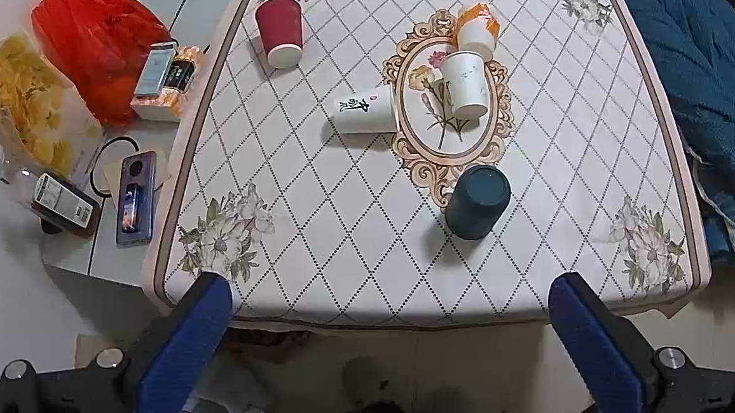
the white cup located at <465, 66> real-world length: 10.4 centimeters.
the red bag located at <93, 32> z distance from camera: 51.0 centimeters.
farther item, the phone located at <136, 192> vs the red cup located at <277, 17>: The red cup.
